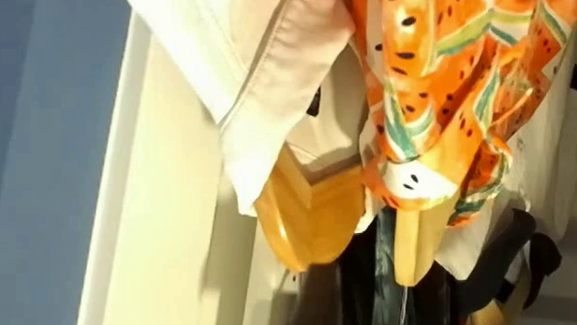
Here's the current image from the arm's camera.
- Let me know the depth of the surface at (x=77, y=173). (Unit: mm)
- 332 millimeters
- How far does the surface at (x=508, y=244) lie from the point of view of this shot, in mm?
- 599 millimeters
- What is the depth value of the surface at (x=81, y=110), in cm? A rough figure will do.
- 33 centimeters
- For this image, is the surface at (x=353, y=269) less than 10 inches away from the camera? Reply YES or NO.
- NO
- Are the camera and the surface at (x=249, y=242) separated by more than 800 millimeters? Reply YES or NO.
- NO
